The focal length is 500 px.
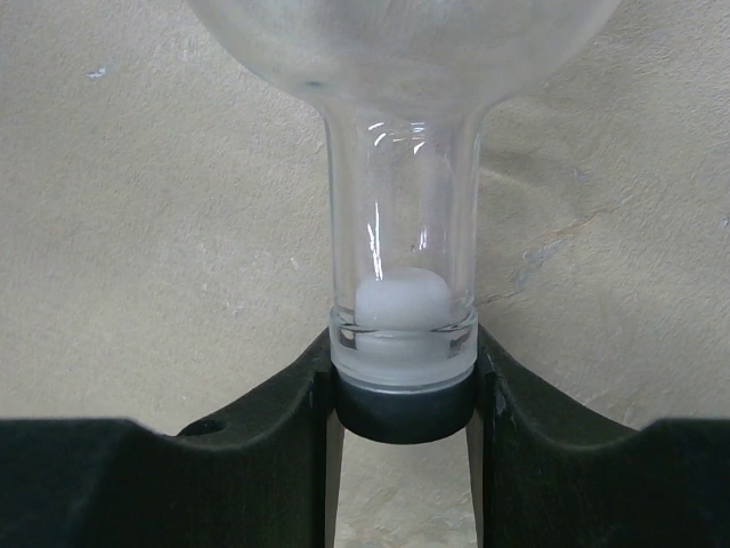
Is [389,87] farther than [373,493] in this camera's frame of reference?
No

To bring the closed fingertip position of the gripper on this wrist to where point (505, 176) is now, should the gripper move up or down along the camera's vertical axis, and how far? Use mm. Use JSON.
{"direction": "up", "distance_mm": 48}

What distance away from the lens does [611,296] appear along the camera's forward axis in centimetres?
15.0

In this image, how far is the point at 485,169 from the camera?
149 millimetres

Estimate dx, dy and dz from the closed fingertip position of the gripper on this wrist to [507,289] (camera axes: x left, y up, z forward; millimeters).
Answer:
(-33, 13, 8)

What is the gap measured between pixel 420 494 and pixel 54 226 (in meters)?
0.163

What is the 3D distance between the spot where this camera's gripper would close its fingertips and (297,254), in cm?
4.7

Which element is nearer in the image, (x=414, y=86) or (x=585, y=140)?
(x=414, y=86)

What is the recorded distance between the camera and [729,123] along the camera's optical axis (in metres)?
0.132

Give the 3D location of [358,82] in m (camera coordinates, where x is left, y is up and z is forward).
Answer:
(0.001, 0.042, 0.111)

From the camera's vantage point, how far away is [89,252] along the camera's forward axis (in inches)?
7.26

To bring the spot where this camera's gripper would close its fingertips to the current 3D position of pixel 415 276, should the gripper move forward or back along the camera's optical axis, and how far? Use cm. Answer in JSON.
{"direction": "back", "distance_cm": 3.5}

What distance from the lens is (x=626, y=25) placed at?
132mm

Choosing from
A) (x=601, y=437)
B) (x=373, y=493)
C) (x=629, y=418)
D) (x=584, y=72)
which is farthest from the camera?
(x=373, y=493)

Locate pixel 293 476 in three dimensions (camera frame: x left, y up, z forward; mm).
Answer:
(10, -30, 74)

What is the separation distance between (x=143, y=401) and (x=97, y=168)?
0.087 metres

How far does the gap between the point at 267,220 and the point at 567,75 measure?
10.3 centimetres

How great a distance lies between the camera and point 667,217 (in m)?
0.141

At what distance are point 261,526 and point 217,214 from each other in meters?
0.124

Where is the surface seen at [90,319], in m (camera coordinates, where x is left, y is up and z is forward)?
(0.100, -0.017, 0.191)

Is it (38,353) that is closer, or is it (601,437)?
(601,437)

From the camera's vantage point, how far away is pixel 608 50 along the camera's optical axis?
13.4cm

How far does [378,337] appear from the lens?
11.4 cm

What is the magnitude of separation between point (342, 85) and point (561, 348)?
10.7cm

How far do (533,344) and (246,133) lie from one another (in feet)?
0.378

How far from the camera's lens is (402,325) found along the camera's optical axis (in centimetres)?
11.2

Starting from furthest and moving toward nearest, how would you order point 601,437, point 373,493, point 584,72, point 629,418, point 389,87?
point 373,493, point 629,418, point 584,72, point 389,87, point 601,437
